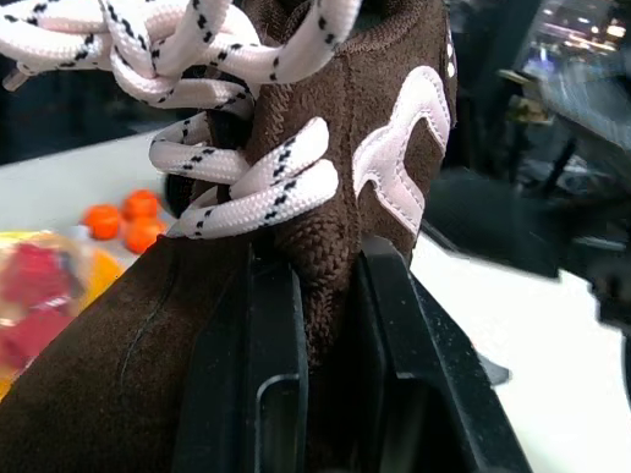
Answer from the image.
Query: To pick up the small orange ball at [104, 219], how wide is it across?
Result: Maybe 3.7 centimeters.
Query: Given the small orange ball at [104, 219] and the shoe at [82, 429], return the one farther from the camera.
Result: The small orange ball sits farther back.
